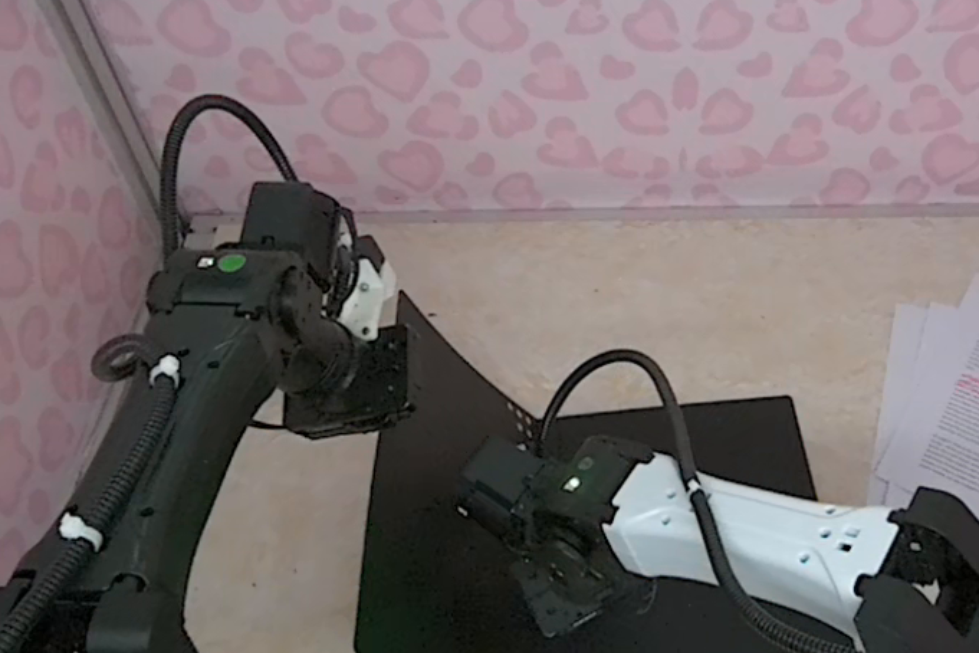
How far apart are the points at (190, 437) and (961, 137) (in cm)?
92.3
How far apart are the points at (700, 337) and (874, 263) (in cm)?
22.9
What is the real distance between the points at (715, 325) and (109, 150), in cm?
66.6
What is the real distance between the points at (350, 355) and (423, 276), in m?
0.477
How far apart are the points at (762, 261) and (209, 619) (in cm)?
65.9
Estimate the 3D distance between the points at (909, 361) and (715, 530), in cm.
55.2
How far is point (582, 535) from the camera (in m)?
0.679
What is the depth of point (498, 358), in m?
1.110
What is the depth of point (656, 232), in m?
1.221
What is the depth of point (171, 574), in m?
0.482
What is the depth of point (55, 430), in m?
1.045
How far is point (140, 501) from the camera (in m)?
0.489
